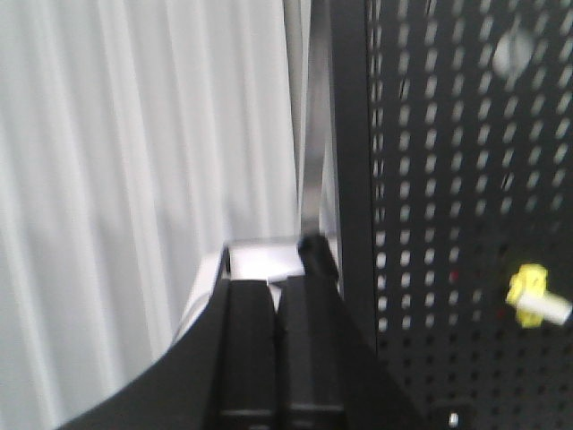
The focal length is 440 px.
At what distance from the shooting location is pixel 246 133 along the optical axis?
984 mm

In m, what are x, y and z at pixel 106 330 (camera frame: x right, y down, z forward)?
(-0.404, 0.322, 1.063)

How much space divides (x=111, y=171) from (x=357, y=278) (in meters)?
0.863

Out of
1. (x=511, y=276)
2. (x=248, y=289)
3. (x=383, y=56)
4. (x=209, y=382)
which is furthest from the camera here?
(x=511, y=276)

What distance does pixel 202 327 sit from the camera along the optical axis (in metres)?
0.089

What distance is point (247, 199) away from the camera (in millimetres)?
1029

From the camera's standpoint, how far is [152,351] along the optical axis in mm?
1145

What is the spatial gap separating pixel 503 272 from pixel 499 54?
141 mm

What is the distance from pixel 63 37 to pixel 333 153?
34.71 inches

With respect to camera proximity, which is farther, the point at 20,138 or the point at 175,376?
the point at 20,138

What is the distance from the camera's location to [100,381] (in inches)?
45.64

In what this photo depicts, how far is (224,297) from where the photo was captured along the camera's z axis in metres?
0.104

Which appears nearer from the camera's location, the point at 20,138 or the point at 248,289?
the point at 248,289

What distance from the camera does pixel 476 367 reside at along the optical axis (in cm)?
31.3

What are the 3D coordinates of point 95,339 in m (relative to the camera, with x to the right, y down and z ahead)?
(-0.446, 0.357, 1.098)

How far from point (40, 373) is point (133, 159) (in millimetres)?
577

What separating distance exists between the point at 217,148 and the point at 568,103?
79.3 cm

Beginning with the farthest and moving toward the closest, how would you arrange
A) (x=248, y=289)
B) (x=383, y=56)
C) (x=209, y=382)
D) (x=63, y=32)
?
(x=63, y=32)
(x=383, y=56)
(x=248, y=289)
(x=209, y=382)

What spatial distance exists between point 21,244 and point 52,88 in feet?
1.194

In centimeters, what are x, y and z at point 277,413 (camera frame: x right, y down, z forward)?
(0.0, 3.5, 7.1)

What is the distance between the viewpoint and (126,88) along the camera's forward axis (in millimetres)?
971

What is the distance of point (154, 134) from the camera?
997 millimetres

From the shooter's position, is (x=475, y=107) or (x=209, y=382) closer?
(x=209, y=382)
